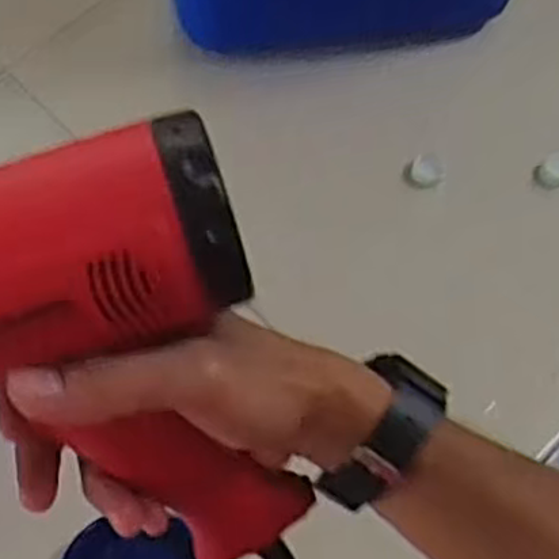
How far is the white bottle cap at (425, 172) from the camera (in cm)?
84.2
